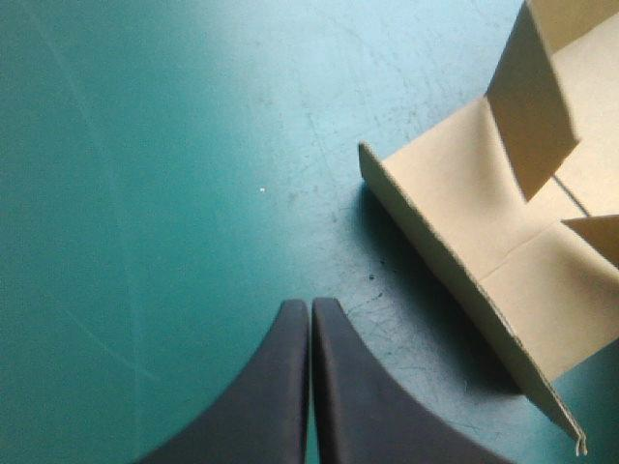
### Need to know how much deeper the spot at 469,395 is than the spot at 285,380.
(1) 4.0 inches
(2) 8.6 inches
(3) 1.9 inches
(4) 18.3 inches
(2) 8.6 inches

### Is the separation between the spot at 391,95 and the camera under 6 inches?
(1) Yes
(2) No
(2) No

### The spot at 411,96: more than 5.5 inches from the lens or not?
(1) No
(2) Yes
(2) Yes

